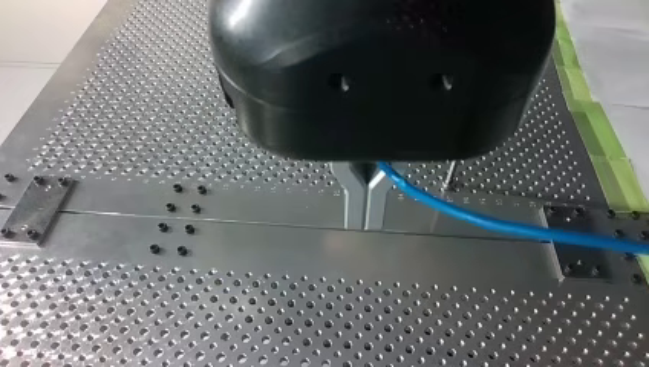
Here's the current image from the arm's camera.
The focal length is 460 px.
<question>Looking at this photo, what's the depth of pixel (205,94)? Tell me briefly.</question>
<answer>Maybe 700mm.</answer>
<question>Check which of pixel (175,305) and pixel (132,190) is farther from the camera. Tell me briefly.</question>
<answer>Pixel (132,190), by depth.</answer>
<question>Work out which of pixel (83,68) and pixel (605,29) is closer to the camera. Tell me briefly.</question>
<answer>Pixel (83,68), it seems.</answer>
